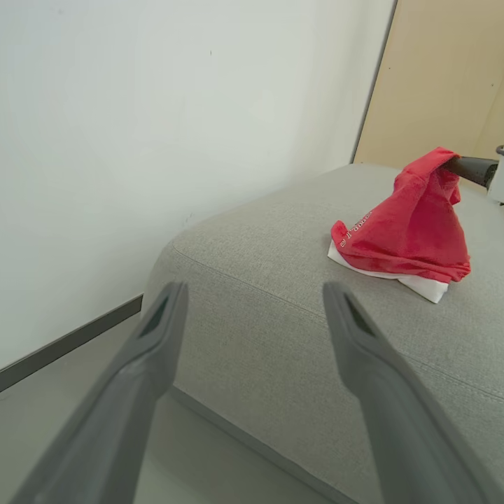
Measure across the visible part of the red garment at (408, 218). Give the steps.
Actual size: about 16.7 cm
Edges: (331, 228), (454, 213)
Size in the image = sqrt((454 - 331)^2 + (228 - 213)^2) = 124 px
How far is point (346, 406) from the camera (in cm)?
39.8
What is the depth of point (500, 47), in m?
1.379
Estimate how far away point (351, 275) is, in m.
0.453
